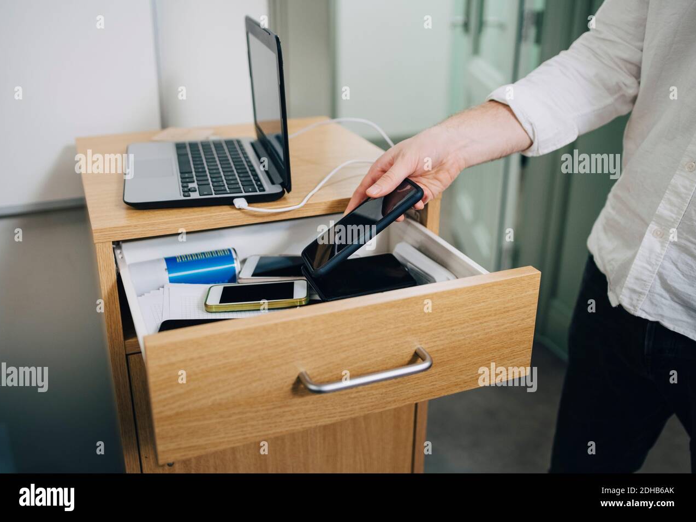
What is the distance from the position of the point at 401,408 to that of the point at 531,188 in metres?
0.99

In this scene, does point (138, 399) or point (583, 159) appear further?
point (583, 159)

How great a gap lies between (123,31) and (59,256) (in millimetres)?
418

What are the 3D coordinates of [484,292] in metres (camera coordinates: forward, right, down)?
(0.58, 0.14, 0.03)

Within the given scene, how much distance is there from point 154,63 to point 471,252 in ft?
4.25

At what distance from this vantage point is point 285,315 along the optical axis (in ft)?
1.68

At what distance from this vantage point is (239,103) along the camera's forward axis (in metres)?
1.12

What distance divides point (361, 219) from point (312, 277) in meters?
0.09

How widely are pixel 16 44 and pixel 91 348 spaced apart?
56cm

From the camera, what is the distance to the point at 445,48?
1.91m

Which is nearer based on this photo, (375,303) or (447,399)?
(375,303)

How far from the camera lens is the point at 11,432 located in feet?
3.65

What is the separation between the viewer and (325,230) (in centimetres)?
76

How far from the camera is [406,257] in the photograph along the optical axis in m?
0.76

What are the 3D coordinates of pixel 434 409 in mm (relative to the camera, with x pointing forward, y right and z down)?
(1524, 229, 393)

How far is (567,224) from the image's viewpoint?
1.59 metres

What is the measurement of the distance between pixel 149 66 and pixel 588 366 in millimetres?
873

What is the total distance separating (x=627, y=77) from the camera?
763 mm

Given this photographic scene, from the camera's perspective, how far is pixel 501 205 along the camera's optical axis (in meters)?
1.76

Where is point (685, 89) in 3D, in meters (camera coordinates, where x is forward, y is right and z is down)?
(0.66, 0.38, -0.19)
